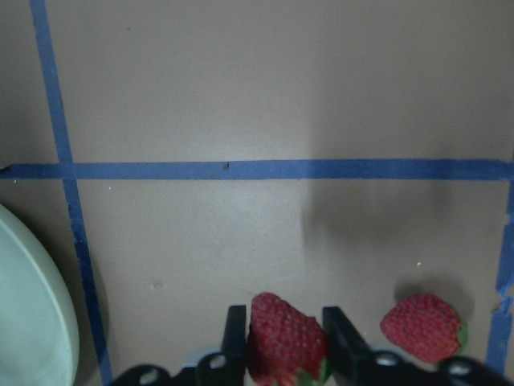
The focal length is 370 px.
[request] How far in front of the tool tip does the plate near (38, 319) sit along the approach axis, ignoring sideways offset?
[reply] 0.084 meters
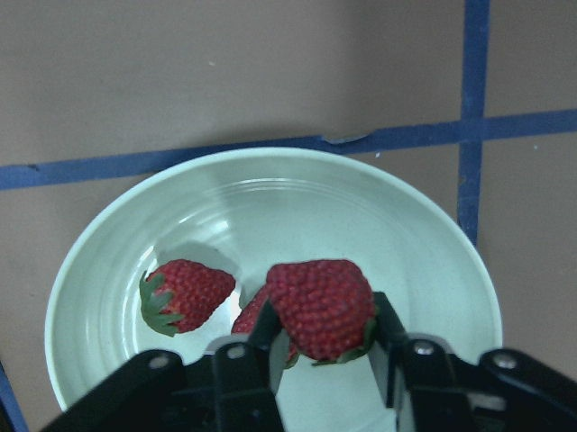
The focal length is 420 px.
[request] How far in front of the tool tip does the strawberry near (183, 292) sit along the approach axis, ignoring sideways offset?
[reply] 0.007 meters
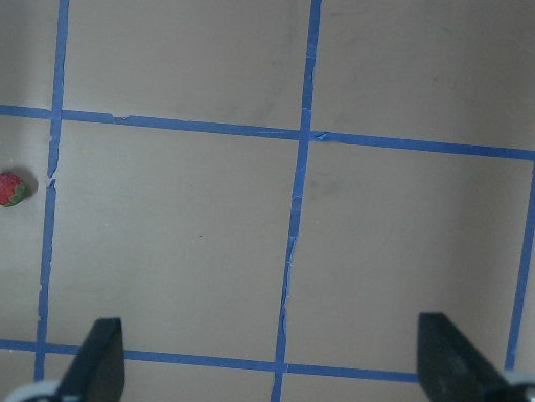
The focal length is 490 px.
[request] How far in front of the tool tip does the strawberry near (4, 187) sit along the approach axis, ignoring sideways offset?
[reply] 0.288 meters
